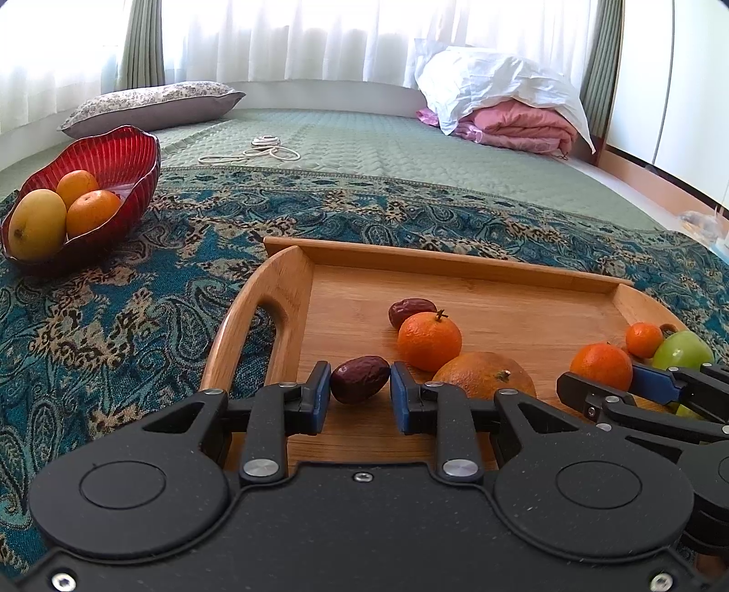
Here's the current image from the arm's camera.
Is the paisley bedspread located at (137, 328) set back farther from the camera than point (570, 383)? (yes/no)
yes
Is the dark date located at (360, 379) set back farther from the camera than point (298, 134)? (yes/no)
no
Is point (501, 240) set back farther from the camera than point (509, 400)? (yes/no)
yes
